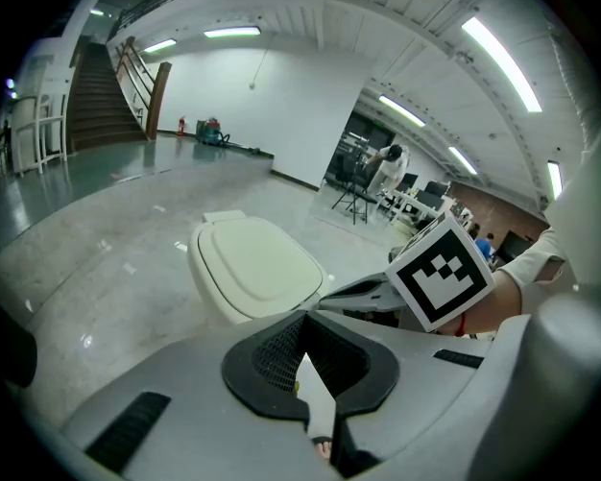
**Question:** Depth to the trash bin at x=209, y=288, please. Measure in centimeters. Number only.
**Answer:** 17.0

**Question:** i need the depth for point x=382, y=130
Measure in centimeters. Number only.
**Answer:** 346.3

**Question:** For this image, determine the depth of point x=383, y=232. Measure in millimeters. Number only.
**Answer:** 2169

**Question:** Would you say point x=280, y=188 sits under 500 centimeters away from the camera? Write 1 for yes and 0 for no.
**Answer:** 1

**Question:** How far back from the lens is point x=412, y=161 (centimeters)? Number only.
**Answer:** 358.5

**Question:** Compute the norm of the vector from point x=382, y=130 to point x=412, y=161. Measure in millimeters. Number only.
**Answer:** 1364

